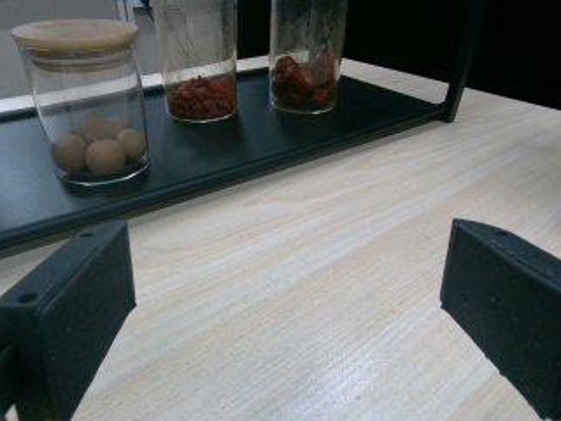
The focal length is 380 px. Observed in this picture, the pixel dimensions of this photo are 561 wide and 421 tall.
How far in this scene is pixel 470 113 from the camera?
0.39m

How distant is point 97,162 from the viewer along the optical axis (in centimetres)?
22.4

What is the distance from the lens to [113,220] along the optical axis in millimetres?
213

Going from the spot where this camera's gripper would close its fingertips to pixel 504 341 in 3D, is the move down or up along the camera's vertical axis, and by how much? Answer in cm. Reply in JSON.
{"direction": "down", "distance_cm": 1.9}

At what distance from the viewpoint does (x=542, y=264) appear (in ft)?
0.24

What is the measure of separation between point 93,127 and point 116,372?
140mm

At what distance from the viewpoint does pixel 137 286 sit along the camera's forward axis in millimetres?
177

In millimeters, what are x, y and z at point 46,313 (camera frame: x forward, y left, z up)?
(60, 39, -17)

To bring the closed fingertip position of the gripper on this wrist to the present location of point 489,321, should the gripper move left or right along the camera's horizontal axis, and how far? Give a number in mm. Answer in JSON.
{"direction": "right", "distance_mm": 42}

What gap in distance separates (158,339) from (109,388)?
2.5 centimetres

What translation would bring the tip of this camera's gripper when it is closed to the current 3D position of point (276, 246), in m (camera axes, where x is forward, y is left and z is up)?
(0.091, 0.005, -0.012)

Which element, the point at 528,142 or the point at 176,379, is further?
the point at 528,142

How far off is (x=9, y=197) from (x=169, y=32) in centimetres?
16.8

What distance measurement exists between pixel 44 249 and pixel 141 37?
5.204 feet

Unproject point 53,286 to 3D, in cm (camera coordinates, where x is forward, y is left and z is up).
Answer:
(6.5, 4.0, -1.4)

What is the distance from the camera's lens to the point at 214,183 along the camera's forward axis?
9.39 inches

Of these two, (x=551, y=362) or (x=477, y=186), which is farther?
(x=477, y=186)

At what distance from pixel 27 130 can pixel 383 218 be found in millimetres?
285

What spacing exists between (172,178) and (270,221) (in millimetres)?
75

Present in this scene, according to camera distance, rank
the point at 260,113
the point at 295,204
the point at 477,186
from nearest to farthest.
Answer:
the point at 295,204 < the point at 477,186 < the point at 260,113

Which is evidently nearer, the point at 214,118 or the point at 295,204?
the point at 295,204

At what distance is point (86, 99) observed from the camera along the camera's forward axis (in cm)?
20.4

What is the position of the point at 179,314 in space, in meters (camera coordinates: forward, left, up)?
(0.163, 0.044, -0.045)

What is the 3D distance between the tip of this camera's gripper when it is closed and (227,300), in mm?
71

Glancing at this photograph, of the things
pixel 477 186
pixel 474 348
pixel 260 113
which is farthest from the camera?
pixel 260 113

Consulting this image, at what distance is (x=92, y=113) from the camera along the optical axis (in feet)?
0.69

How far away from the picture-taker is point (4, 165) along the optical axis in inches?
9.81
